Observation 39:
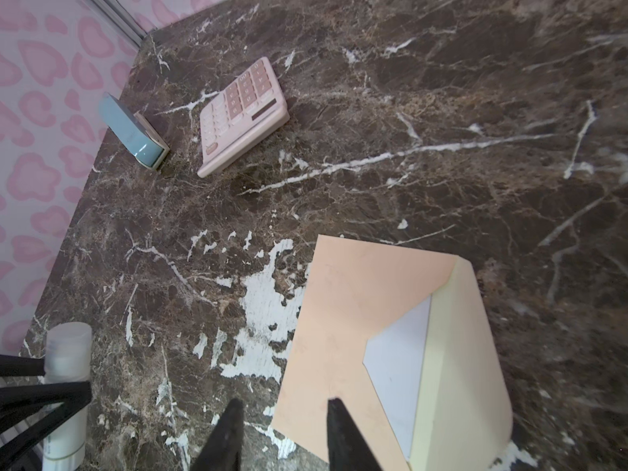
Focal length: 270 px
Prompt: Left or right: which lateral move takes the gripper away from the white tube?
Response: right

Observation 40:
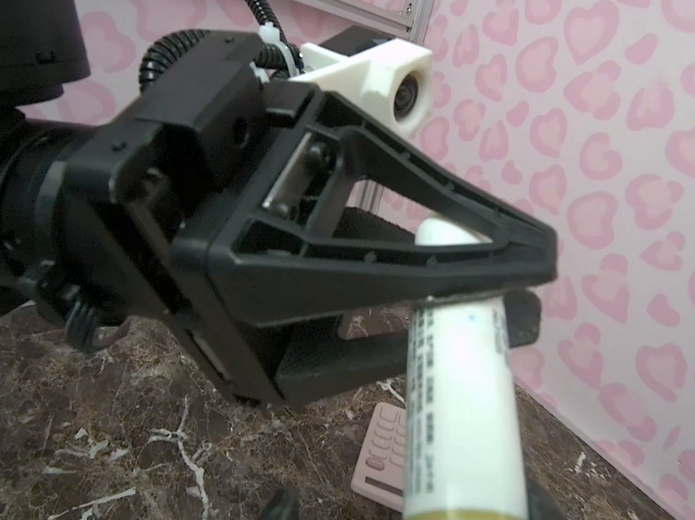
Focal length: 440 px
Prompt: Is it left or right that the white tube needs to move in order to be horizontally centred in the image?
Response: left

